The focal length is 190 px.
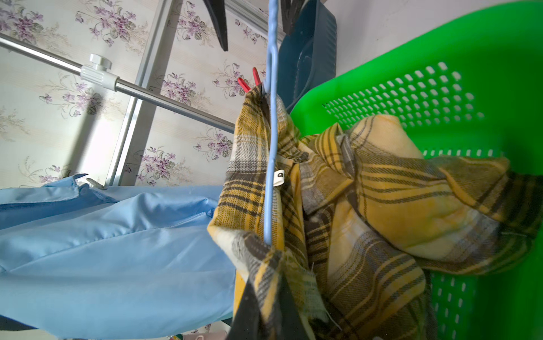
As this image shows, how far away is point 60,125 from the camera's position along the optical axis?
1.671ft

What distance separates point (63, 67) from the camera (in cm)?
32.1

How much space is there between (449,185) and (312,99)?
163 millimetres

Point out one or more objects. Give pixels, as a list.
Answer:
- pale blue hanger (273, 132)

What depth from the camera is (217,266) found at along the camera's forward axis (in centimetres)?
24.7

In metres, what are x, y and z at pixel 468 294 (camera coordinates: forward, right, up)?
(0.147, 0.155, -0.092)

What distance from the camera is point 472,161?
0.14 meters

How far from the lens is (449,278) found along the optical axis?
0.16 metres

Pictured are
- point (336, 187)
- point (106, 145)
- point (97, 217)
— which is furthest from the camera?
point (106, 145)

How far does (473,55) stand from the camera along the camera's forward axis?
4.49 inches

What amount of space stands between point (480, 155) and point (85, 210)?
49.7 cm

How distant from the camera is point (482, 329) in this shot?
13.7cm

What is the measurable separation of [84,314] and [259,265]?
0.21 m

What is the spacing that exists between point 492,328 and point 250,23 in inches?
32.70

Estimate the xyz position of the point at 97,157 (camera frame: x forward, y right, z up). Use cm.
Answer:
(54.1, -48.4, 2.6)

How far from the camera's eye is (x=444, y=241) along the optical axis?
140 millimetres

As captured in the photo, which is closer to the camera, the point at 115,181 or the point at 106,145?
the point at 115,181

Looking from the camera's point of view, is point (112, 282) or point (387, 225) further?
point (112, 282)
